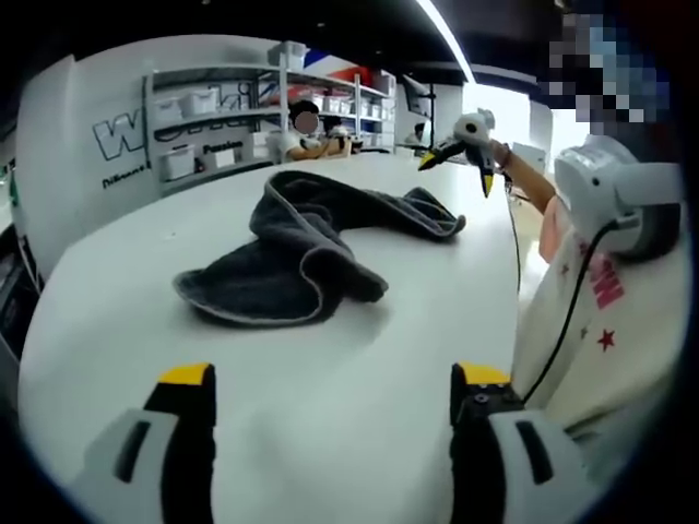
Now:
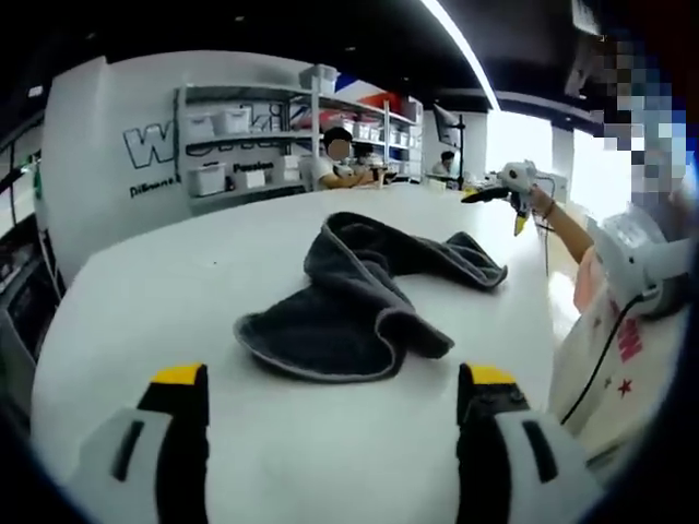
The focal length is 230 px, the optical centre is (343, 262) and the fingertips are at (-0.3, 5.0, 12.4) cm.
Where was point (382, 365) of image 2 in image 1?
[312, 307]
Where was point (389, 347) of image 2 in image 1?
[315, 288]
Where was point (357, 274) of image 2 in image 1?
[293, 223]
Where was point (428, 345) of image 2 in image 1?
[359, 286]
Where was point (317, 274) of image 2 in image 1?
[258, 229]
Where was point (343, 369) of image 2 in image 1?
[274, 313]
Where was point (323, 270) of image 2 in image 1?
[264, 224]
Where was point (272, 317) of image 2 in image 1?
[213, 271]
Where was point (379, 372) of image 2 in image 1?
[309, 315]
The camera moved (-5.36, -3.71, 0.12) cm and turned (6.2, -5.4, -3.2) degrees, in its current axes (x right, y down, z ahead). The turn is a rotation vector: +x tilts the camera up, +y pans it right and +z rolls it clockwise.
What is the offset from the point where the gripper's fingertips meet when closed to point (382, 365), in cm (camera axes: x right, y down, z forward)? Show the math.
Same point in image 1: (312, 307)
Lens distortion: too large to triangulate
Depth ≈ 21.8 cm
Right of the camera ≈ 4.1 cm
Down from the camera ≈ 10.6 cm
Offset = (right, down, depth) − fingertips = (4.1, 10.6, 21.8) − (-0.3, 5.0, 12.4) = (4.4, 5.6, 9.4) cm
Would the fingertips close on that exact spot? no
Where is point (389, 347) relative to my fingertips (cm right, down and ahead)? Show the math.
Same point in image 1: (315, 288)
Lens distortion: small
With the camera's turn undone = (315, 288) rotated by (-6.2, 5.4, 3.2) degrees = (334, 312)
Parallax in x = 334 − 389 = -55 px
Pixels from centre = 334 − 343 = -9 px
Depth = (focal length × move right − pixels from centre × move ahead) ÷ parallax = (230 × (-5.36) − (-9) × 0.12) ÷ (-55) = (-1232.8 − (-1.08)) ÷ (-55) = -1231.72 ÷ (-55) = 22.4 cm
Right of the camera ≈ 4.8 cm
Down from the camera ≈ 8.9 cm
Offset = (right, down, depth) − fingertips = (4.8, 8.9, 22.4) − (-0.3, 5.0, 12.4) = (5.1, 3.9, 10.0) cm
Would the fingertips close on that exact spot? no
